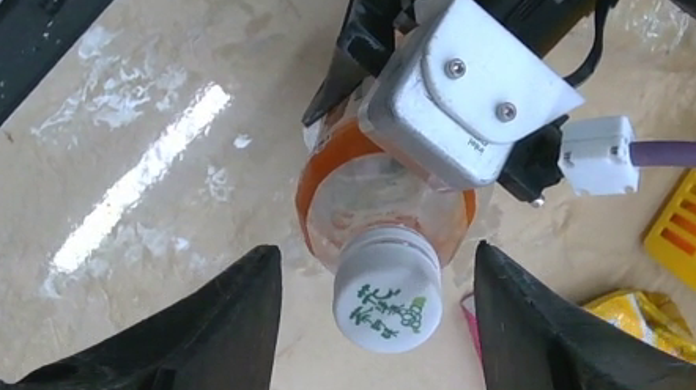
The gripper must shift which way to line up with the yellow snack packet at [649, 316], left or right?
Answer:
Easy: right.
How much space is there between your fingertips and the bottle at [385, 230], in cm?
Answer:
It's 2.7 centimeters.
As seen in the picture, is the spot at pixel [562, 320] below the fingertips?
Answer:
Yes.
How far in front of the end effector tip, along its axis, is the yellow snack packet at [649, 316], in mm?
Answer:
162 millimeters along the approach axis.
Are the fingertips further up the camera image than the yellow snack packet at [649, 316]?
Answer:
Yes.
